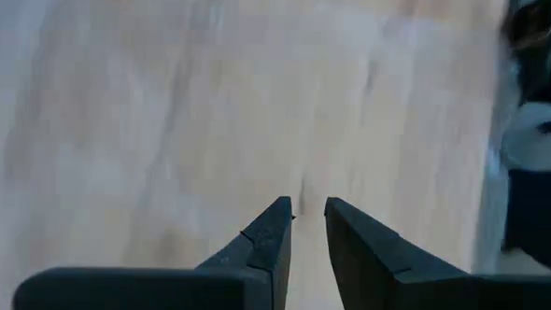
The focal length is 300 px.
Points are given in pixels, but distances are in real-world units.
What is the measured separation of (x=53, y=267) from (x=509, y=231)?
1.373ft

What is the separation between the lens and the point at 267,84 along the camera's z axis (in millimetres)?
262

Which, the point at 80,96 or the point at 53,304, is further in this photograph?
the point at 80,96

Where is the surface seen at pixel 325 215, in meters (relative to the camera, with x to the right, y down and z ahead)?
(0.014, 0.017, 0.087)

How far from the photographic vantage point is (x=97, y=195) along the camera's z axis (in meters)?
0.227

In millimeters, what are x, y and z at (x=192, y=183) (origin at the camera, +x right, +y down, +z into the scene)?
(-67, 23, 244)

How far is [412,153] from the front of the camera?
29.2 centimetres

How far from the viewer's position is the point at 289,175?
0.263m

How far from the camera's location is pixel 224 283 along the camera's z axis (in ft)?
0.113

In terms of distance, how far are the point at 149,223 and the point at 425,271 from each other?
221 mm

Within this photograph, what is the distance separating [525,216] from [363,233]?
0.347 meters

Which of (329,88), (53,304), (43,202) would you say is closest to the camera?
(53,304)

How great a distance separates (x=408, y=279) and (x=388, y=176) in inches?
9.98

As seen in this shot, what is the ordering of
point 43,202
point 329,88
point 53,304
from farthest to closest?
point 329,88
point 43,202
point 53,304

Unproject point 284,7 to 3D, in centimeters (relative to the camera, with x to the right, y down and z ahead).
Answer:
(0.8, -13.1, 26.8)

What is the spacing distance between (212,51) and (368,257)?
0.228 metres

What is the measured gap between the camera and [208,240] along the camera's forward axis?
0.245 m

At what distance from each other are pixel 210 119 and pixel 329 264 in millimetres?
187

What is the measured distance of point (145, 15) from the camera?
0.241m

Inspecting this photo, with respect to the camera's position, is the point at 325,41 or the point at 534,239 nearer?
the point at 325,41

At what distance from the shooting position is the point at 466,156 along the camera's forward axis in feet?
1.007

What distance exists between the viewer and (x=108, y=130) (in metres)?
0.231

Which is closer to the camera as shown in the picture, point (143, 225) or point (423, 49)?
point (143, 225)
